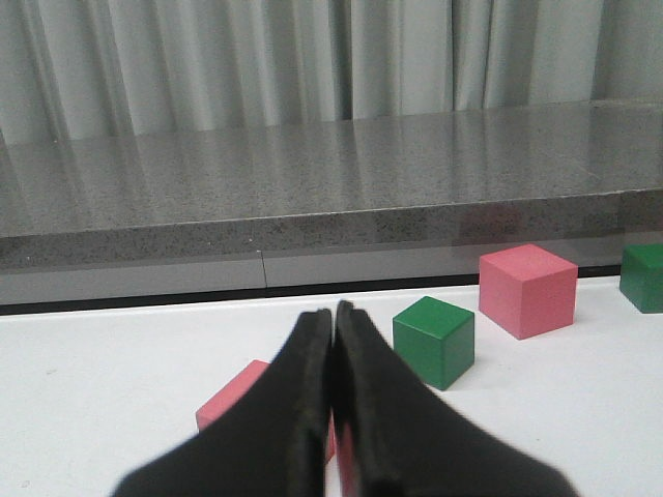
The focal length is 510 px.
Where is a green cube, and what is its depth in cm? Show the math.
Location: (434, 340)
Opposite edges: (411, 305), (467, 369)
Size in pixels = sqrt((467 - 411)^2 + (369 - 305)^2) = 85 px
Real size: about 6.9 cm
Distance from the camera = focal length * real size / size in pixels = 510 * 6.9 / 85 = 41.4 cm
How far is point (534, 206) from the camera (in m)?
0.52
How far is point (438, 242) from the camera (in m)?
0.54
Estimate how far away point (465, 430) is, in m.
0.07
